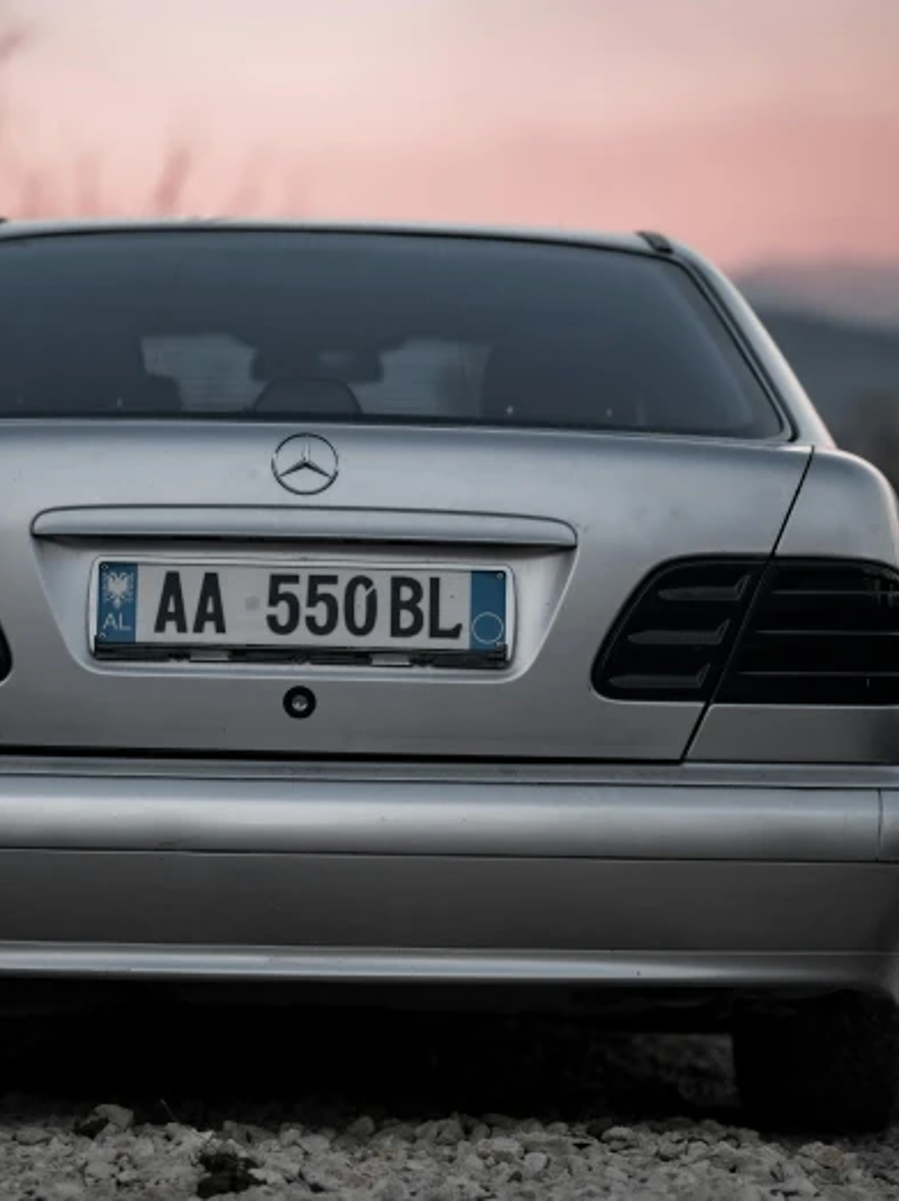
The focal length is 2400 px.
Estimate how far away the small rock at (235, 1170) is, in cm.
342.2
